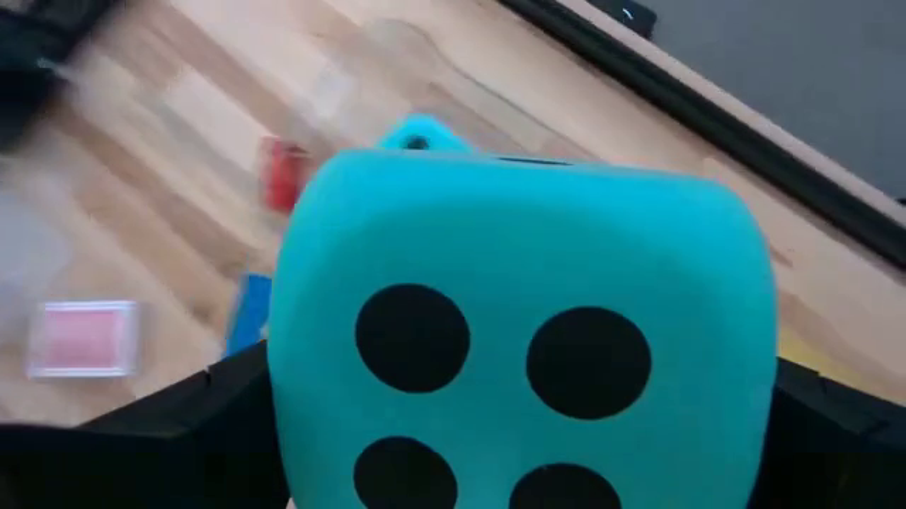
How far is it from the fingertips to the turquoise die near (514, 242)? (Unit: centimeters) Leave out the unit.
5.0
